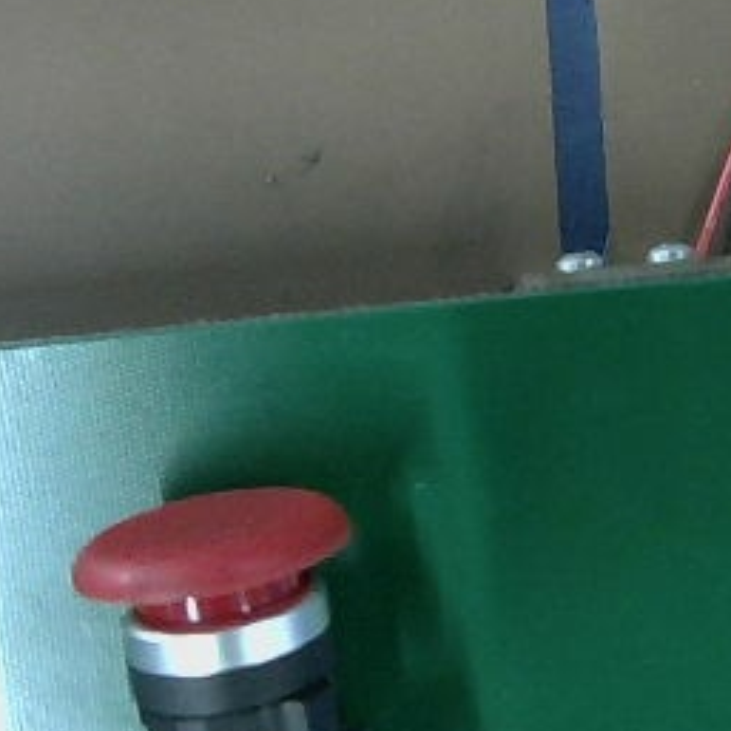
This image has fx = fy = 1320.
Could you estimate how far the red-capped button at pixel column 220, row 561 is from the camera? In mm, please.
It's 191 mm away.
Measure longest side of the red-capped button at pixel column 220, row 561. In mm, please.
Looks like 40 mm.
